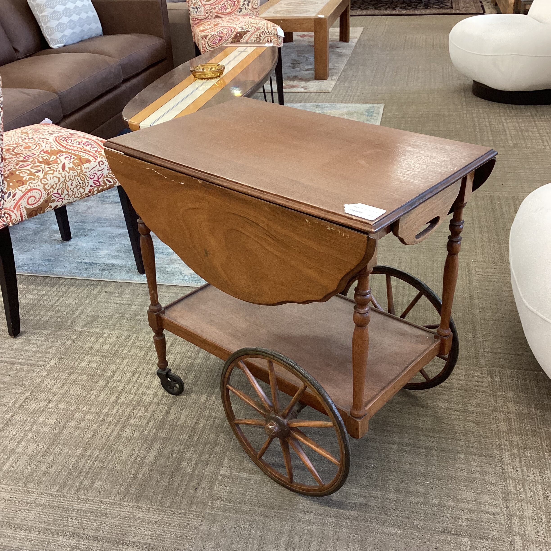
Operator: I'd like to know the distance between the white price tag @ (x=363, y=211) and the amber glass ashtray @ (x=208, y=70). (Unit: cm) Number only.
Robot: 175
Operator: By how much does the camera's distance to the amber glass ashtray @ (x=208, y=70) exceed its distance to the white price tag @ (x=363, y=211) in cm? Number only.
Robot: 158
Operator: Find the distance between the wooden tea cart @ (x=299, y=266) and the camera. (Unit: cm) Number only.
Robot: 188
